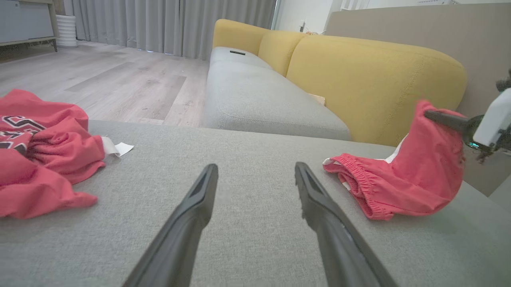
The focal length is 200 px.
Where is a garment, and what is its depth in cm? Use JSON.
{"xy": [407, 183], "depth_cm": 29.6}
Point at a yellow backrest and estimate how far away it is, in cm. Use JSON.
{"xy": [371, 76], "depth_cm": 77.2}
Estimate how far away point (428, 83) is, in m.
0.630
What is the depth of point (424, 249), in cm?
25.7
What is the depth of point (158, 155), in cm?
30.9
